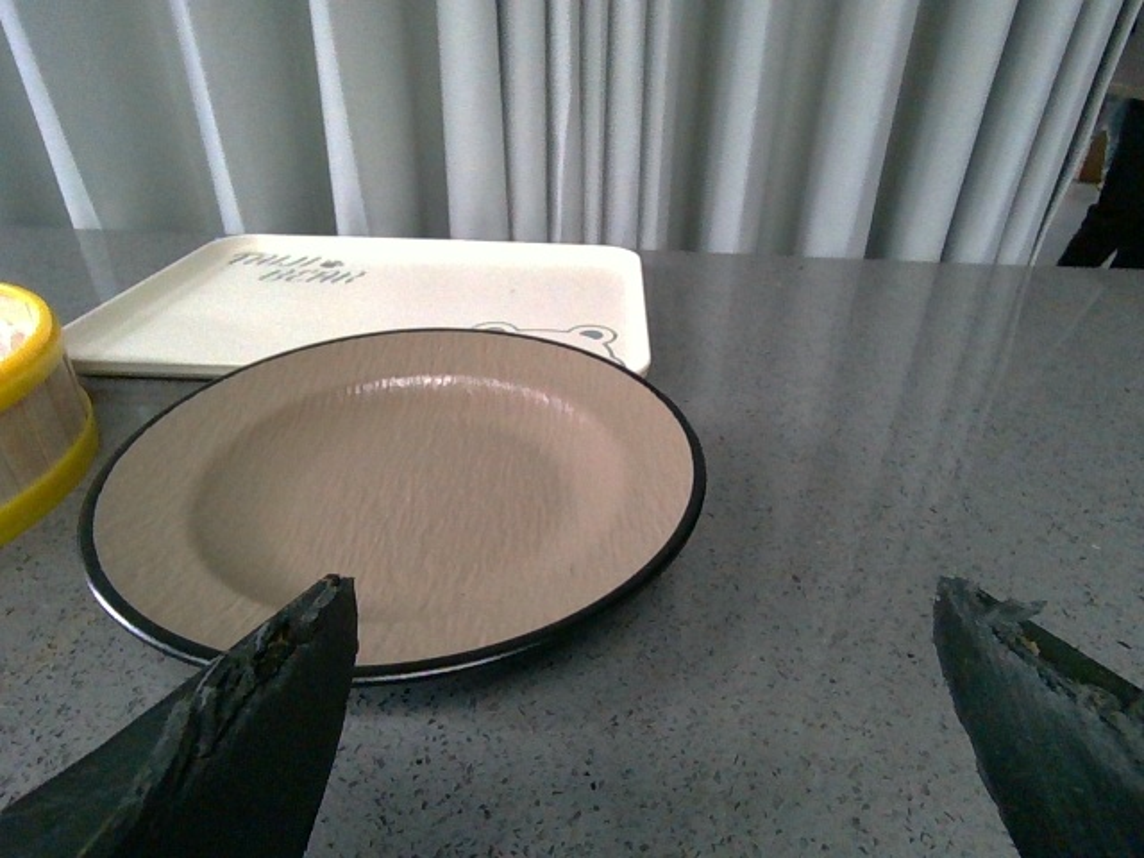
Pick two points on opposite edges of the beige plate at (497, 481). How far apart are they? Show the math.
Actual size ≈ 21.1 cm
Opposite edges: (84, 557), (699, 454)
Size in pixels = √((699 - 84)² + (557 - 454)²) = 624 px
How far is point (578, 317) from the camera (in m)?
0.527
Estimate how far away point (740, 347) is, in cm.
49.5
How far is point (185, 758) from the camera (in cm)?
6.5
